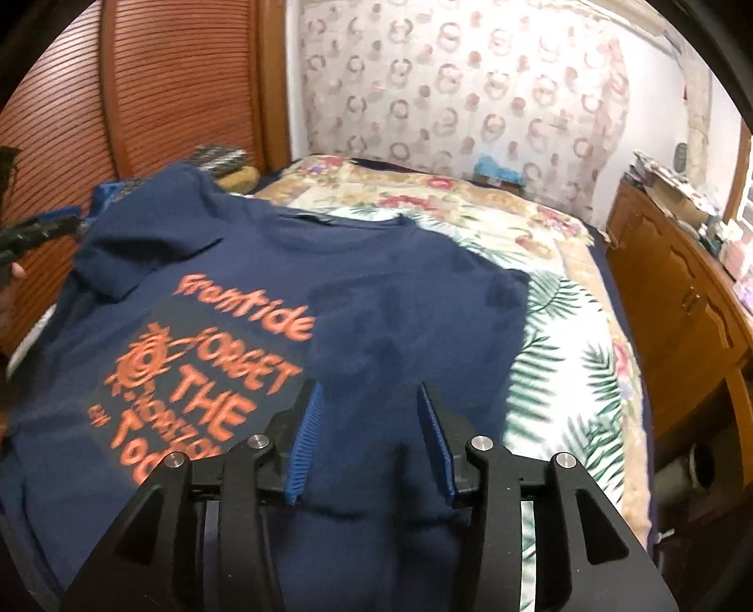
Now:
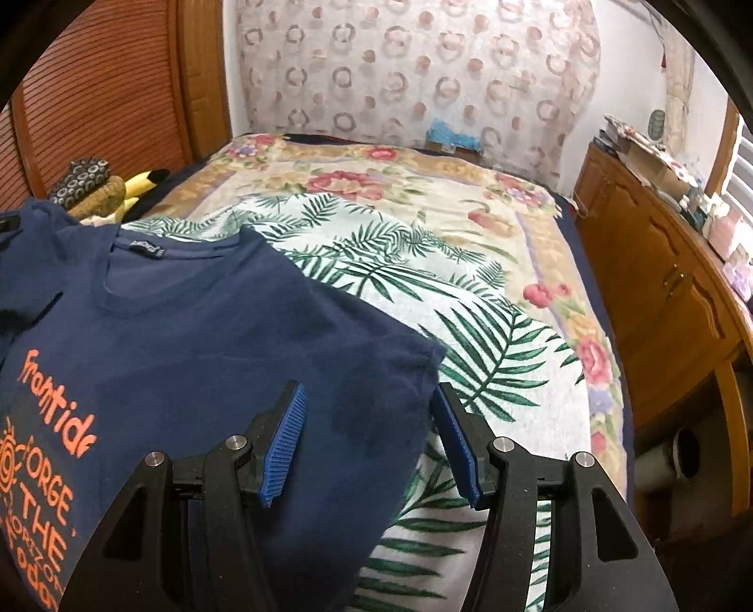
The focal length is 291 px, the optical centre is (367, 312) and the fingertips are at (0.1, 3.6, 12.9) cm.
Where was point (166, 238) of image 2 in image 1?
[329, 215]
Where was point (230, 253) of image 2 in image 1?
[396, 228]
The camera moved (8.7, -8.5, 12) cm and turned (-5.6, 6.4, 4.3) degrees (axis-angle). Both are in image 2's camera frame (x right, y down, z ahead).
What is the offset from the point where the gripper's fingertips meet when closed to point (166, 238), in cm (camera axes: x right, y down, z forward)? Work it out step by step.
Match in image 1: (329, 215)
Lens distortion: too large to triangulate
Depth by eye ≈ 21.0 cm
Right of the camera ≈ -18.1 cm
Down from the camera ≈ -6.6 cm
From the fingertips = (right, down, depth) − fingertips = (-18.1, -6.6, 21.0) − (0.1, 3.6, 12.9) = (-18.2, -10.2, 8.1) cm
If I closed now, would that point be between the fingertips? no
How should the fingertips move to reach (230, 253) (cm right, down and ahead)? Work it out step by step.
Match in image 1: (396, 228)
Lens distortion: too large to triangulate
Depth by eye ≈ 18.9 cm
Right of the camera ≈ -9.9 cm
Down from the camera ≈ -4.2 cm
From the fingertips = (right, down, depth) − fingertips = (-9.9, -4.2, 18.9) − (0.1, 3.6, 12.9) = (-10.0, -7.8, 6.0) cm
If I closed now, would that point be between the fingertips? no
